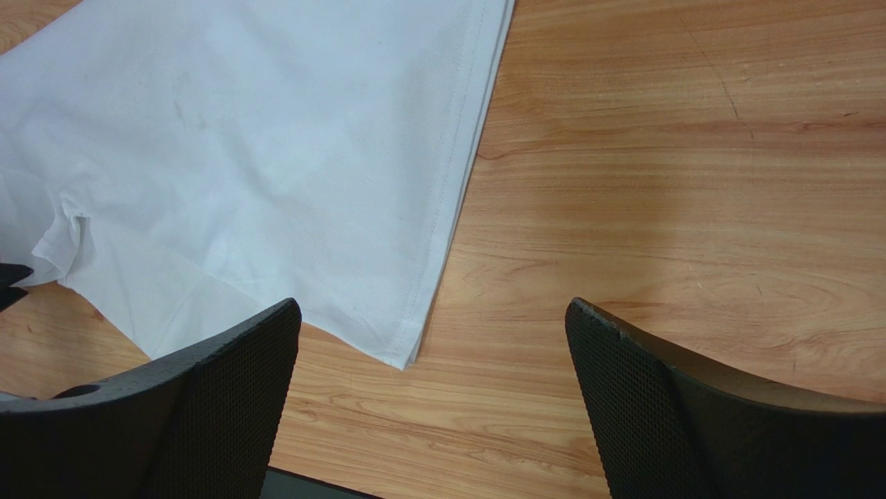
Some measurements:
### Along the approach direction, how far is the white t-shirt located at (261, 135) past the fingertips?
0.183 m.

### From the wrist camera, does the white t-shirt located at (261, 135) show up left or right of the gripper?
Left.

